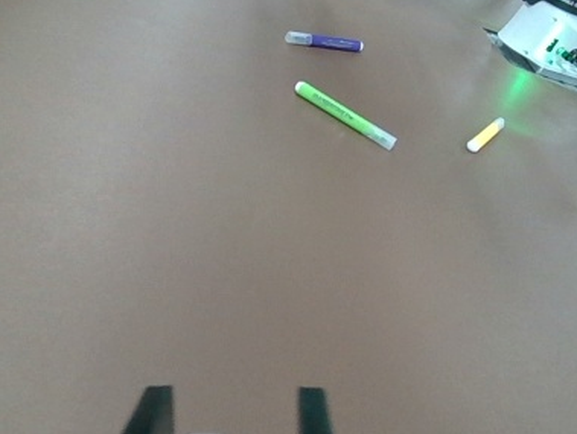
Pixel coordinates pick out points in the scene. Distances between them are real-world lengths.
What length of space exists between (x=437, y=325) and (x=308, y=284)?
10.8 centimetres

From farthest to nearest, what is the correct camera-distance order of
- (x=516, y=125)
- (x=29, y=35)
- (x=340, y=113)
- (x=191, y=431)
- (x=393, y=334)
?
1. (x=516, y=125)
2. (x=340, y=113)
3. (x=29, y=35)
4. (x=393, y=334)
5. (x=191, y=431)

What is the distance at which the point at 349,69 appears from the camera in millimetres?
800

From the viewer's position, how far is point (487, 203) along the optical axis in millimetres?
646

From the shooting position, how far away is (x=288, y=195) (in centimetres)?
51.9

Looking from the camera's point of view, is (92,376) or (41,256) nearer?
(92,376)

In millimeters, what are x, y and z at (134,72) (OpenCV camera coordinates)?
(-155, -145, 583)

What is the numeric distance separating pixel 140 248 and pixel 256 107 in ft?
0.863

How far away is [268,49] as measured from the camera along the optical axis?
29.53 inches

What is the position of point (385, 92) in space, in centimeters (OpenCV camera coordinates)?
(12.9, -16.6, 78.3)

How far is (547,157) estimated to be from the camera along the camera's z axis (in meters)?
0.813

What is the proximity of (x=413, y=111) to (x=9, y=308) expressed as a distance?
57.1 cm

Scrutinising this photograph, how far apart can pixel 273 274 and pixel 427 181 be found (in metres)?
0.264

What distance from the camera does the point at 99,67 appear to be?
1.858ft

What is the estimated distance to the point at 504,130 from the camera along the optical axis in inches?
32.77

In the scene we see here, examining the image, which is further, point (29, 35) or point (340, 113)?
point (340, 113)

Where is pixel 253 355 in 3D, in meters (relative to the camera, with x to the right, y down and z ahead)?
(-0.022, 0.087, 0.374)

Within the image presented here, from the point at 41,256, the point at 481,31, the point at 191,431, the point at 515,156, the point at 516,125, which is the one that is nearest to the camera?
the point at 191,431

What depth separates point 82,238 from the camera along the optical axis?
394 mm

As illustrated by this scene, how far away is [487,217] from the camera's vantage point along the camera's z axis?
622 millimetres

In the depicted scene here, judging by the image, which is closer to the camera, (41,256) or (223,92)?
(41,256)

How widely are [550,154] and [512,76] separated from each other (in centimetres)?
28.0

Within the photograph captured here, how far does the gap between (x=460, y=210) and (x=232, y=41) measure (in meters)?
0.344
